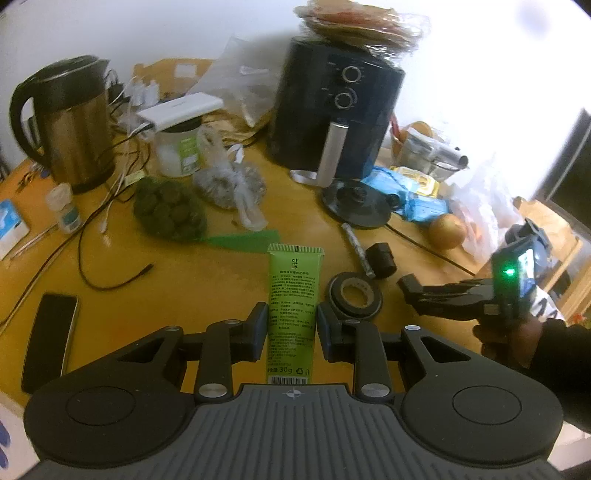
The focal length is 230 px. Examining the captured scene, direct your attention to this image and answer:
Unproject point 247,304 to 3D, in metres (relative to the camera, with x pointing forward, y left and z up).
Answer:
(0.256, 0.053, -0.069)

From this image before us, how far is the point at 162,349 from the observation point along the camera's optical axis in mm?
71

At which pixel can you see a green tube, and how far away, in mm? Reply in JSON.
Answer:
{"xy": [294, 295], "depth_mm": 122}

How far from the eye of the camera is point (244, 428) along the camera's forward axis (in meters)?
0.042

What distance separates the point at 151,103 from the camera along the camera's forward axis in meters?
0.329

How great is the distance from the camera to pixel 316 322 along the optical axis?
4.80 inches

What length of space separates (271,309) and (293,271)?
2.4 centimetres

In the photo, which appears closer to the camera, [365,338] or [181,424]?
[181,424]

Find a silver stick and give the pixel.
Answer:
[357,247]

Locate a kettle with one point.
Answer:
(70, 122)

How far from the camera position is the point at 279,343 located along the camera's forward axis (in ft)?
0.385

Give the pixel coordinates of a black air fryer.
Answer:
(336, 107)

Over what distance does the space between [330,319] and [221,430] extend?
75mm

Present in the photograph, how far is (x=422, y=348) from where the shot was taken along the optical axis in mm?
71

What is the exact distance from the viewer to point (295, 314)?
0.120 metres

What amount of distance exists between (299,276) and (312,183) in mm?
299

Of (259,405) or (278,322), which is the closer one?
(259,405)

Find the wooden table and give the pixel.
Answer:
(185,281)

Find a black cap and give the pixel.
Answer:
[382,255]

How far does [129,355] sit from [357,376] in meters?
0.084

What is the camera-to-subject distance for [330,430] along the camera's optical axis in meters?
0.041

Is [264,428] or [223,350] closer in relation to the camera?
[264,428]

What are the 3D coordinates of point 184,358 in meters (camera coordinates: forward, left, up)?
(0.081, 0.046, -0.049)
